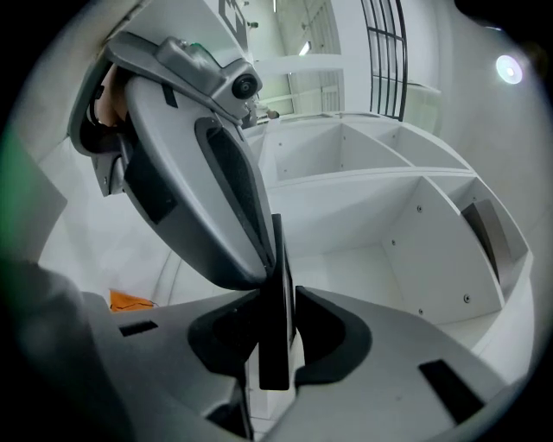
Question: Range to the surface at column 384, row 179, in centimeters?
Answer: It's roughly 19.0 cm from the lens.

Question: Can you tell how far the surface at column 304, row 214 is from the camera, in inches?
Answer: The depth is 10.0 in.

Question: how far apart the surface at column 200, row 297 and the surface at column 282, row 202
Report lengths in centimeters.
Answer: Estimated: 41.6 cm.

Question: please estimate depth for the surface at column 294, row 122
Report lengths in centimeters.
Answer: About 49.4 cm from the camera.

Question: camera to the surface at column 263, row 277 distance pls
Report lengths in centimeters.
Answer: 7.5 cm or so.

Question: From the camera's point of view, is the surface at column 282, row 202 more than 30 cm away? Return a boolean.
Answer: False

